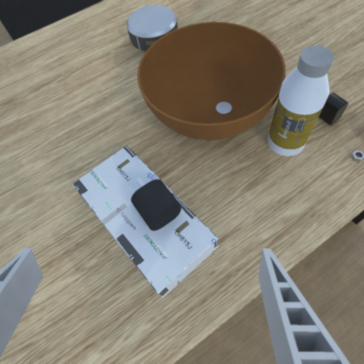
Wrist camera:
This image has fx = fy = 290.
At what distance from the camera does the bottle at (x=300, y=102) appear? No need to be exact. Answer: I'd estimate 0.30 meters.
At what distance from the camera does the bowl at (x=211, y=79) appear? No need to be exact. Answer: I'd estimate 0.44 meters.
At what distance from the camera does the coin at (x=224, y=108) appear? No need to be exact. Answer: I'd estimate 0.42 meters.
At what distance from the camera does the plug at (x=155, y=204) appear? No need to be exact. Answer: I'd estimate 0.29 meters.
At what distance from the camera does the box at (x=143, y=245) appear? No need to be exact. Answer: I'd estimate 0.31 meters.
At what distance from the camera does pixel (x=339, y=80) appear? No need to be exact. Answer: I'd estimate 0.43 meters.
